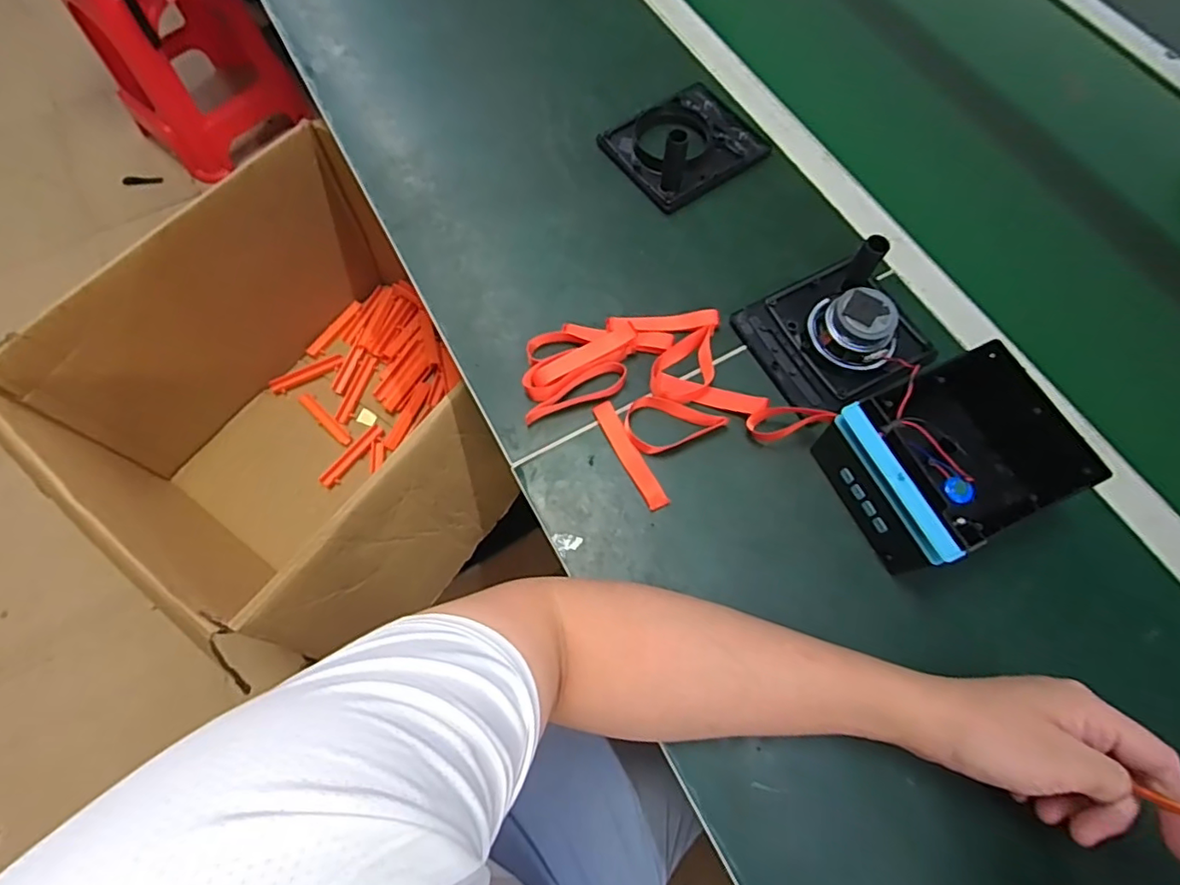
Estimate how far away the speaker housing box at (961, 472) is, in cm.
43.4
